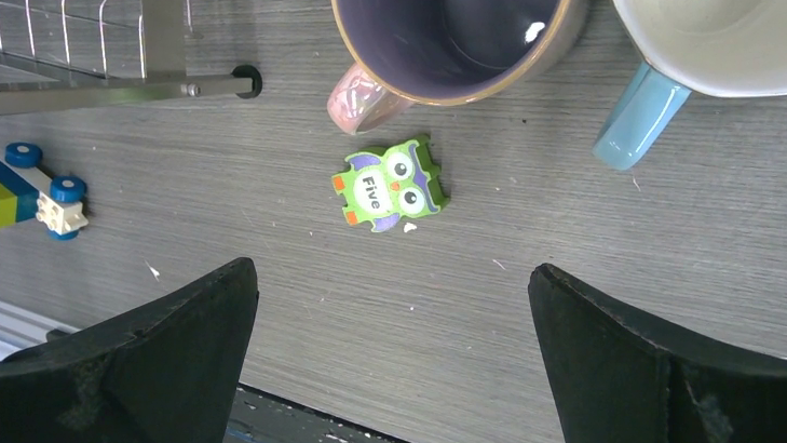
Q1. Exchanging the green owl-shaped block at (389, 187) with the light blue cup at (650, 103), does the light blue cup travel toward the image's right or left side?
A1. Left

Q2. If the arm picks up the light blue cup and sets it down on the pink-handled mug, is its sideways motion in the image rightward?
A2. No

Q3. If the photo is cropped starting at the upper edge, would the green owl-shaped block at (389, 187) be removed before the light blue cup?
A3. No

